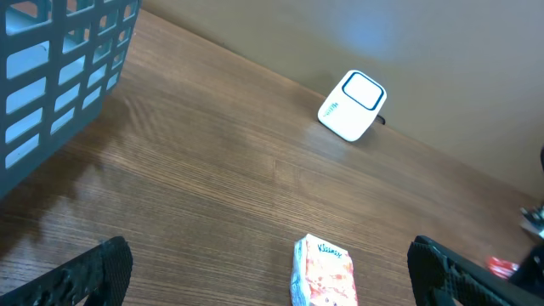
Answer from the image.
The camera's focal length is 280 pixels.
the point at x=30, y=32 distance to camera:
12.3 cm
more distant: the point at x=77, y=160 or the point at x=451, y=48:
The point at x=451, y=48
more distant: the point at x=26, y=122 or the point at x=437, y=14:
The point at x=437, y=14
Distance (the point at x=451, y=48, the point at x=437, y=14):
8.0 cm
